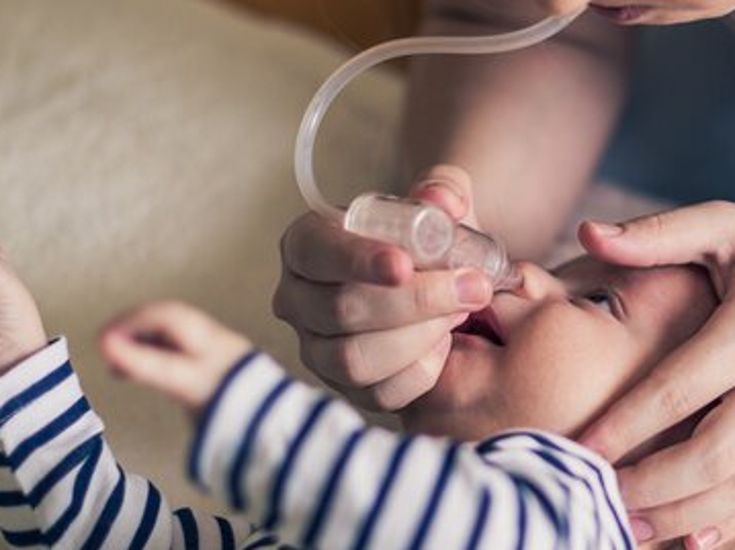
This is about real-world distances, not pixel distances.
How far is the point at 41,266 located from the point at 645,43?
523 millimetres

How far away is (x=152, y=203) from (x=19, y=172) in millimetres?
103

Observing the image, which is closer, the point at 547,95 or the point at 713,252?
the point at 713,252

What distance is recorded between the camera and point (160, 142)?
3.76ft

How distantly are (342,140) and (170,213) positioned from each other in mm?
150

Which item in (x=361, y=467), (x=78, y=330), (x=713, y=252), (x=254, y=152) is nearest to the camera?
(x=361, y=467)

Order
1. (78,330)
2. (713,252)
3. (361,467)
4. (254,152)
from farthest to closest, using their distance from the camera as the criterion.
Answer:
(254,152) > (78,330) > (713,252) > (361,467)

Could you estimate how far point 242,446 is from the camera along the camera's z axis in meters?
0.53

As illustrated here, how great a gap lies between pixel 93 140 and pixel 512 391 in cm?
53

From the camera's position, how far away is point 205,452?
524 millimetres

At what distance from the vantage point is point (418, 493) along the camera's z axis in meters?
0.58

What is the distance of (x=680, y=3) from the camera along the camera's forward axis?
0.68 m

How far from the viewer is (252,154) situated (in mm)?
1142

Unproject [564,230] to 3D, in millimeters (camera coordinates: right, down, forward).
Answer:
(150, -34, 1058)

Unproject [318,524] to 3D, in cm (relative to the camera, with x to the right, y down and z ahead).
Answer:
(-2, 10, 56)

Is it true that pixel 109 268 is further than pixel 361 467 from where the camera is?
Yes

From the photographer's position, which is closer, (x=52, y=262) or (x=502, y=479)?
(x=502, y=479)

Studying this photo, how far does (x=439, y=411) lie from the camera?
757 mm

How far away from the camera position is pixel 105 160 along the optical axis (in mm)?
1120

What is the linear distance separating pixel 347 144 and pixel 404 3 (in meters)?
0.31

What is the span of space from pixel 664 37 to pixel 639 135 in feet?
0.28

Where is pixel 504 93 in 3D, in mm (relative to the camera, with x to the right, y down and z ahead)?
(99, -132, 1009)

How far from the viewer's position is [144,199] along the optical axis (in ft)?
3.59
